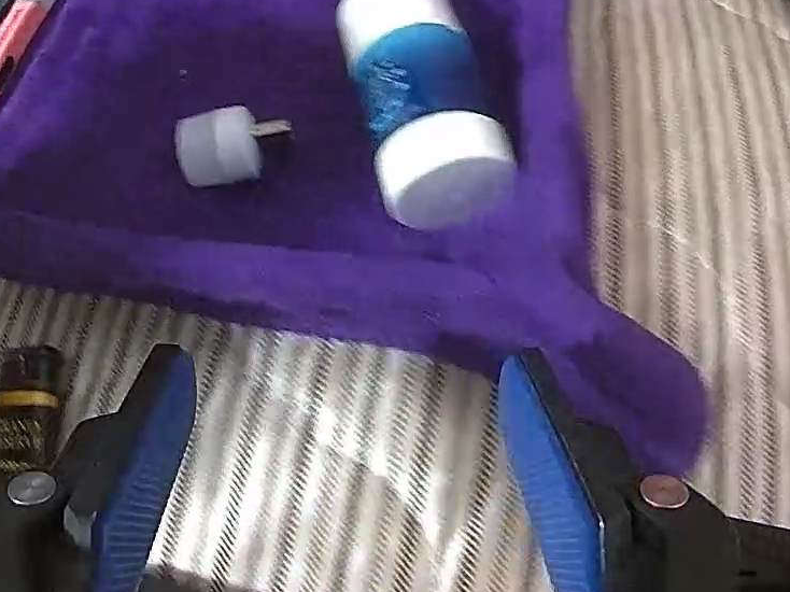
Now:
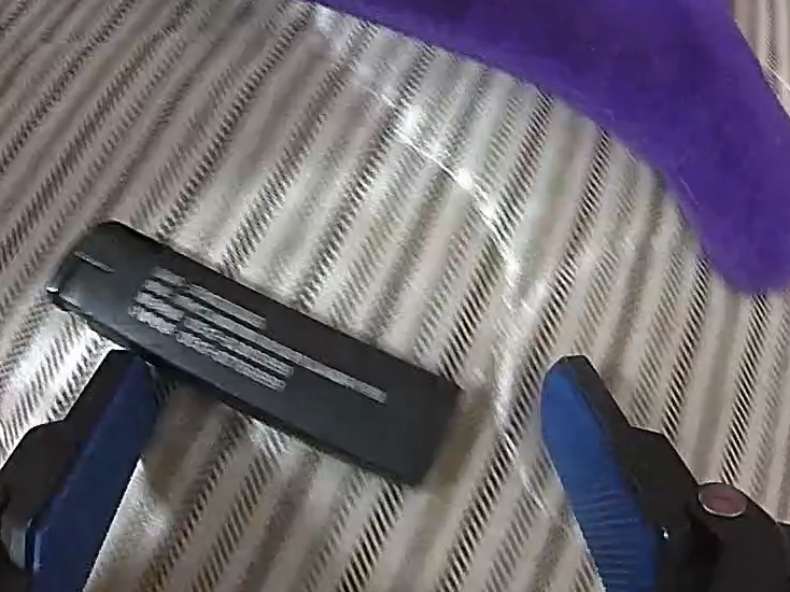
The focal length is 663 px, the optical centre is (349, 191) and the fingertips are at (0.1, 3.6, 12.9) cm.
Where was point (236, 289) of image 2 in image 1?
out of view
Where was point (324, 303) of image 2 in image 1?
[292, 591]
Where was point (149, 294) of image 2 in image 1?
out of view
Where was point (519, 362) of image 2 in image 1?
out of view
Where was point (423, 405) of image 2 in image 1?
out of view
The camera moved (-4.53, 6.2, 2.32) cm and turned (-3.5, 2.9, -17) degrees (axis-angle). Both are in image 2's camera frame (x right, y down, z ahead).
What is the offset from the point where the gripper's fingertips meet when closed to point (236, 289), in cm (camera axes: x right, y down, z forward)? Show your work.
In image 1: out of view, so can't triangulate
Estimated depth ≈ 11.9 cm
Right of the camera = (x − centre x) × depth / focal length = (236 − 349) × 11.9 / 663 = -2.0 cm
Down from the camera = (y − centre y) × depth / focal length = (289 − 191) × 11.9 / 663 = 1.8 cm
From the fingertips = (right, down, depth) − fingertips = (-2.0, 1.8, 11.9) − (0.1, 3.6, 12.9) = (-2.1, -1.8, -1.0) cm
Between the fingers? no
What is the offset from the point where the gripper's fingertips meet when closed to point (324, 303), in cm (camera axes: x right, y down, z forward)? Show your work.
In image 1: (292, 591)
Lens distortion: too large to triangulate
Estimated depth ≈ 12.9 cm
Right of the camera = (x − centre x) × depth / focal length = (324 − 349) × 12.9 / 663 = -0.5 cm
Down from the camera = (y − centre y) × depth / focal length = (303 − 191) × 12.9 / 663 = 2.2 cm
From the fingertips = (right, down, depth) − fingertips = (-0.5, 2.2, 12.9) − (0.1, 3.6, 12.9) = (-0.6, -1.4, 0.0) cm
Between the fingers? maybe
